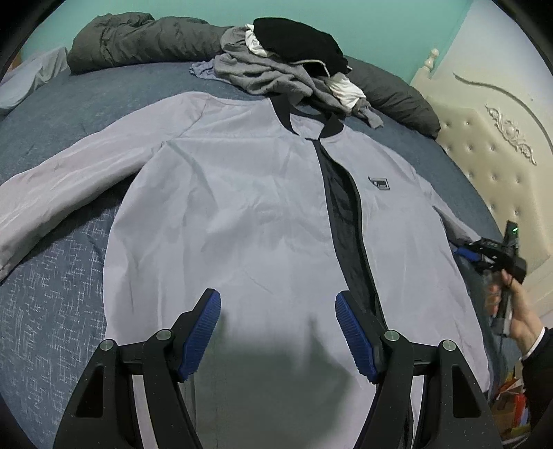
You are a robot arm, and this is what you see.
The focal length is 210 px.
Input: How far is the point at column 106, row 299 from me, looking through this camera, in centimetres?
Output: approx. 11.0 cm
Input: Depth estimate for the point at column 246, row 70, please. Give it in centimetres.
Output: approx. 43.9 cm
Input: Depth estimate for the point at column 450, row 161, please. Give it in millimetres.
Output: approx. 744 mm
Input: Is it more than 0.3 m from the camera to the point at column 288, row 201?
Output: no
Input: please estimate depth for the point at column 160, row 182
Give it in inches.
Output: approx. 7.0 in
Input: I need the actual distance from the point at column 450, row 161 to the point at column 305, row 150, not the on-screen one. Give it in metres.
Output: approx. 0.956 m
